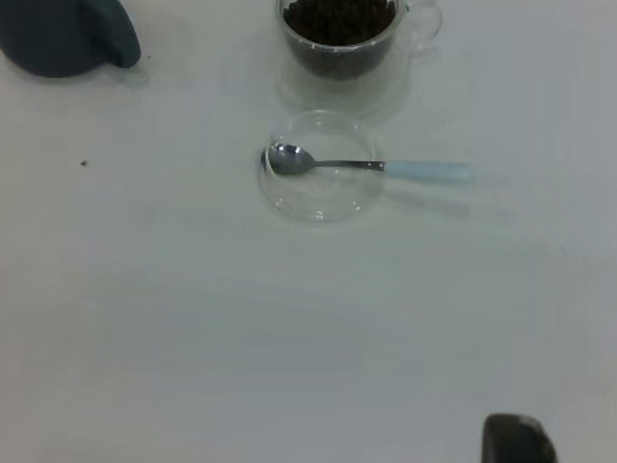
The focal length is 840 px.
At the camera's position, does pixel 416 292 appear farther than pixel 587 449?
Yes

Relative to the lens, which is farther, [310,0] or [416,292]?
[310,0]

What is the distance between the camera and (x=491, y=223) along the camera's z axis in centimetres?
55.5

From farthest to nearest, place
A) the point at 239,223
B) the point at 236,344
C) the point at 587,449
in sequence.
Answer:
the point at 239,223
the point at 236,344
the point at 587,449

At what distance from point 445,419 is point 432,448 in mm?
19

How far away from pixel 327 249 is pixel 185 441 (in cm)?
15.1

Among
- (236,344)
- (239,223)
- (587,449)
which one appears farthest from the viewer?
(239,223)

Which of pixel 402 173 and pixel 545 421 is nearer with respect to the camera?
pixel 545 421

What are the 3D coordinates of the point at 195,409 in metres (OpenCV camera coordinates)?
(-0.066, 0.103, 0.492)

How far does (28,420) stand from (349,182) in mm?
251

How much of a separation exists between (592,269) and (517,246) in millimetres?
48

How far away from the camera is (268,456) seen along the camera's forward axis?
0.475 meters

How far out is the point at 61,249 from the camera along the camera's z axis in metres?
0.553

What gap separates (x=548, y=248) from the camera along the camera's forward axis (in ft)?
1.782

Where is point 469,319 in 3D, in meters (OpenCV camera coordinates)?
(0.099, 0.054, 0.518)

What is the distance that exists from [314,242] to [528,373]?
0.515 ft

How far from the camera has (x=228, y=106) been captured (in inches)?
24.28

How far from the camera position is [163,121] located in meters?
0.610

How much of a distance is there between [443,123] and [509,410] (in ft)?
0.710

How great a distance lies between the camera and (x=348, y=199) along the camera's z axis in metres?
0.569

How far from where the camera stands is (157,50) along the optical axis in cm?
64.9

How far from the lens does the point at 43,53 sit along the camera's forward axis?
23.85 inches

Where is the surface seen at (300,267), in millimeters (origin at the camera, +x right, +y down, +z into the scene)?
(-5, 23, 541)
